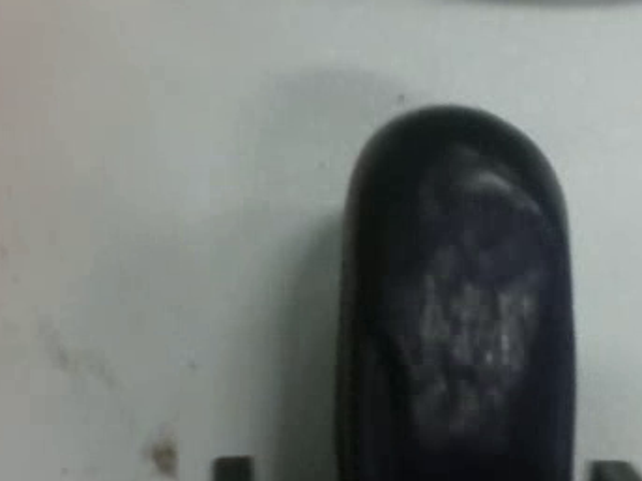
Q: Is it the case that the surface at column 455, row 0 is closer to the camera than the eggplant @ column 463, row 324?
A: No
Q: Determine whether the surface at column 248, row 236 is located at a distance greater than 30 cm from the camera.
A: No
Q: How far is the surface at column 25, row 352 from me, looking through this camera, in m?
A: 0.211 m
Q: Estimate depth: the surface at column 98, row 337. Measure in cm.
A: 21.2 cm
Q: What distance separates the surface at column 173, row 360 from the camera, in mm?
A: 211 mm
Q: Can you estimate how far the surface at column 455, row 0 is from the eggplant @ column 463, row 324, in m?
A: 0.081 m
